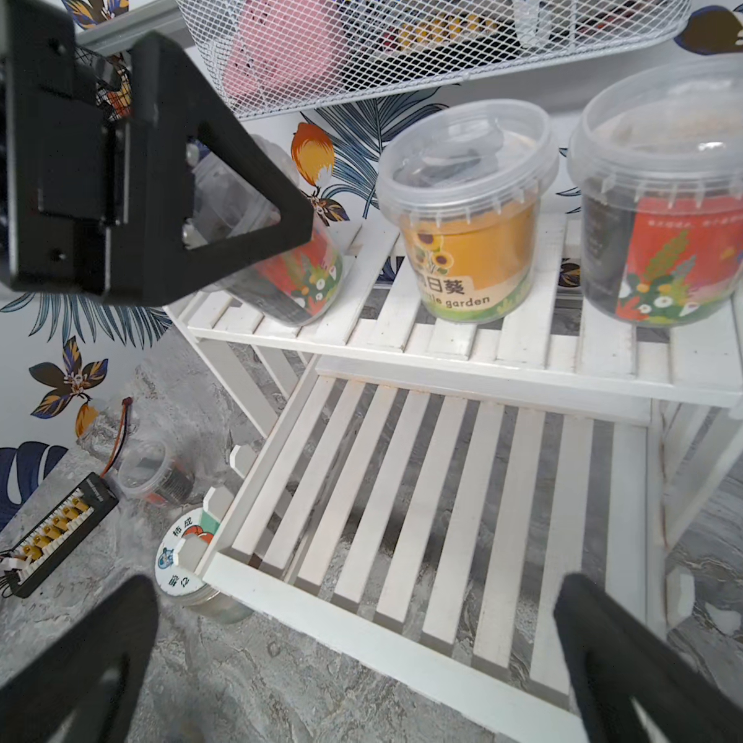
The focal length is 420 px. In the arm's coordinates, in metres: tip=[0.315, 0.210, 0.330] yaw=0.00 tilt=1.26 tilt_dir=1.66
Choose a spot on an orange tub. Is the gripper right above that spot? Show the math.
Orange tub: at (468, 258)
Going straight down, the gripper lands at: (455, 716)
Error right in the image ~ 0.043 m
Error up in the image ~ 0.113 m
Image right, in the arm's axes = (cos(yaw), sin(yaw)) = (cos(0.00), sin(0.00)) = (1.000, 0.000)
Image up, in the arm's axes = (-sin(yaw), cos(yaw)) = (0.000, 1.000)
Move = error right * image right + error up * image up = 0.043 * (1.000, 0.000) + 0.113 * (0.000, 1.000) = (0.043, 0.113) m
Goal = tip + move = (0.315, 0.210) + (0.043, 0.113) = (0.358, 0.323) m
Distance to move = sqrt(0.043**2 + 0.113**2) = 0.121 m
Lined up (within 0.02 m)? 0.121 >= 0.02, so no
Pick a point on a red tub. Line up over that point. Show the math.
Red tub: at (678, 258)
Going straight down, the gripper lands at: (455, 716)
Error right in the image ~ 0.109 m
Error up in the image ~ 0.091 m
Image right, in the arm's axes = (cos(yaw), sin(yaw)) = (cos(0.00), sin(0.00)) = (1.000, 0.000)
Image up, in the arm's axes = (-sin(yaw), cos(yaw)) = (0.000, 1.000)
Move = error right * image right + error up * image up = 0.109 * (1.000, 0.000) + 0.091 * (0.000, 1.000) = (0.109, 0.091) m
Goal = tip + move = (0.315, 0.210) + (0.109, 0.091) = (0.424, 0.301) m
Distance to move = sqrt(0.109**2 + 0.091**2) = 0.142 m
Lined up before moving (within 0.02 m)? 0.142 >= 0.02, so no
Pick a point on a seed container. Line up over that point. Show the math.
Seed container: at (301, 283)
Going straight down, the gripper lands at: (455, 716)
Error right in the image ~ -0.036 m
Error up in the image ~ 0.144 m
Image right, in the arm's axes = (cos(yaw), sin(yaw)) = (cos(0.00), sin(0.00)) = (1.000, 0.000)
Image up, in the arm's axes = (-sin(yaw), cos(yaw)) = (0.000, 1.000)
Move = error right * image right + error up * image up = -0.036 * (1.000, 0.000) + 0.144 * (0.000, 1.000) = (-0.036, 0.144) m
Goal = tip + move = (0.315, 0.210) + (-0.036, 0.144) = (0.279, 0.354) m
Distance to move = sqrt((-0.036)**2 + 0.144**2) = 0.148 m
Lined up before moving (within 0.02 m)? 0.148 >= 0.02, so no
